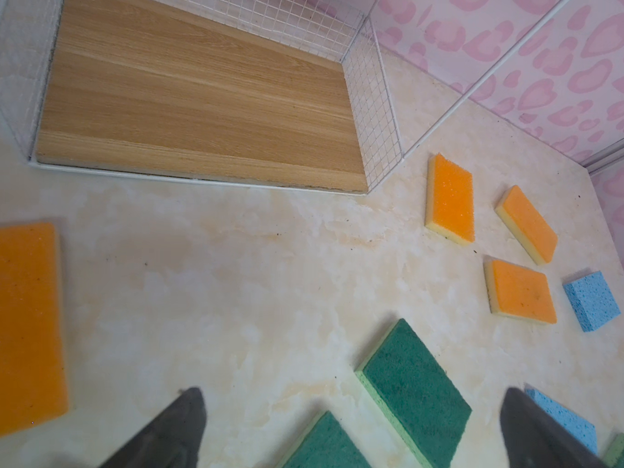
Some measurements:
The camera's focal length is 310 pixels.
Consider two claims. First: the orange sponge at [448, 194] is farther from the lens than the green sponge at [412, 389]. Second: the green sponge at [412, 389] is farther from the lens than the orange sponge at [448, 194]. Which one is correct, the first claim or the second claim?
=> The first claim.
To centre the orange sponge at [448, 194] in a zoomed-in view, which direction should the view window pan, right or left?
=> Right.
